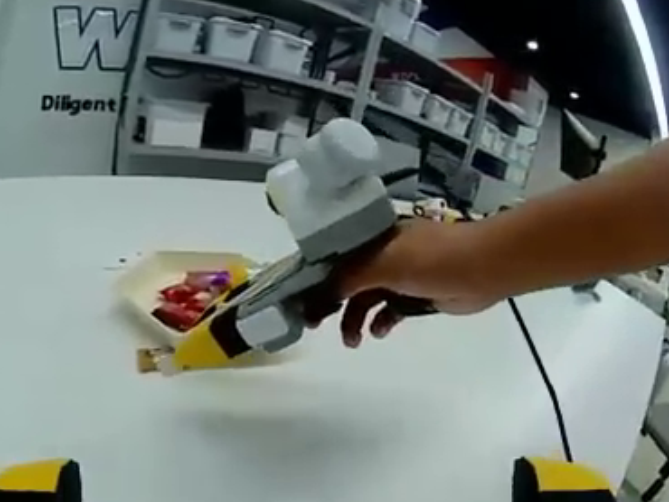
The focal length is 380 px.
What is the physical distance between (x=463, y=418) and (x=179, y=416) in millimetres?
280

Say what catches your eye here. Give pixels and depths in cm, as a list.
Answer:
- white worktop (255, 479): 23.1 cm

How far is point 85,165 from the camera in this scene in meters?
2.162

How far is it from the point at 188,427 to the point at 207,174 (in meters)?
2.650

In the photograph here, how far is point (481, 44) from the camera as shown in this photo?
12.941ft

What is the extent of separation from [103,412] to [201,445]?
85mm

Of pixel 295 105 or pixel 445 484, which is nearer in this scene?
pixel 445 484

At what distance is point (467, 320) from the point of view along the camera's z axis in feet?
1.984

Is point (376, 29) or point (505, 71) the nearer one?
point (376, 29)

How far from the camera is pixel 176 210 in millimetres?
761

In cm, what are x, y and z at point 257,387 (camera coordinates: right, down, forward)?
(-6.9, 12.4, 32.7)

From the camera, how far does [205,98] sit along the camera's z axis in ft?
8.217

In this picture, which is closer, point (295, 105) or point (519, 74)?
point (295, 105)

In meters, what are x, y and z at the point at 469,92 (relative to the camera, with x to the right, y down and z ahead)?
(1.442, -1.700, 3.650)

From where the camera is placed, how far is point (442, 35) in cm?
360.1

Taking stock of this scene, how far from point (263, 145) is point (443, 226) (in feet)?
8.196

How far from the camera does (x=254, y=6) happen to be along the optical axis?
7.494 feet

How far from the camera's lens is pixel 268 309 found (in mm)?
233
